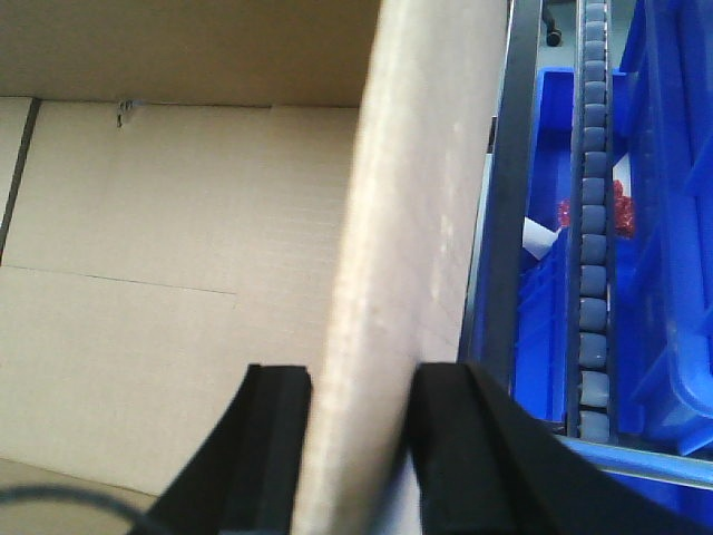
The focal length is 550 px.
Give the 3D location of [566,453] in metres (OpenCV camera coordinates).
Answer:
(0.030, 0.029, 0.081)

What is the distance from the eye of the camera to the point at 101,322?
365 millimetres

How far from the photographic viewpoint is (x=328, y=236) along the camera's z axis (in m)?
0.335

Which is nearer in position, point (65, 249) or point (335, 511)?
point (335, 511)

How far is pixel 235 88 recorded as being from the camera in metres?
0.346

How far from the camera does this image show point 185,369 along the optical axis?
1.113 ft

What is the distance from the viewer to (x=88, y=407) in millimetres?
353

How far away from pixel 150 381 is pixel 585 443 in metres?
0.320

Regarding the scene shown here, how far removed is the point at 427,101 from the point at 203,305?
0.277 m

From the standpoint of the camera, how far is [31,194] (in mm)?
407

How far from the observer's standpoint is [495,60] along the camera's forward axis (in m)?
0.181

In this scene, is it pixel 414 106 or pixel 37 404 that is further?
pixel 37 404

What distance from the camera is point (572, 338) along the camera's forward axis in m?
0.474

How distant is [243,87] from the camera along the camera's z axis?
34.3 cm

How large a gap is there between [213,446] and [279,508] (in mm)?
19

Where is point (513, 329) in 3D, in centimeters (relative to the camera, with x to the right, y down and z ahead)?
(11.2, 5.9, 41.1)

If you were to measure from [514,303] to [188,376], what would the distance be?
0.236m

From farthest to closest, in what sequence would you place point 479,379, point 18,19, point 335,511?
point 18,19, point 479,379, point 335,511

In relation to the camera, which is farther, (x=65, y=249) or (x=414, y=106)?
(x=65, y=249)

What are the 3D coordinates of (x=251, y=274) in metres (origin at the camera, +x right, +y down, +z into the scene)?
(-0.067, 0.016, 0.343)

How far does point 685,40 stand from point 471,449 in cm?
43.5

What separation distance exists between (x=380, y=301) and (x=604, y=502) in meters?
0.039

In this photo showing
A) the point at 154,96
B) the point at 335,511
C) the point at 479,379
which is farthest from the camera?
the point at 154,96
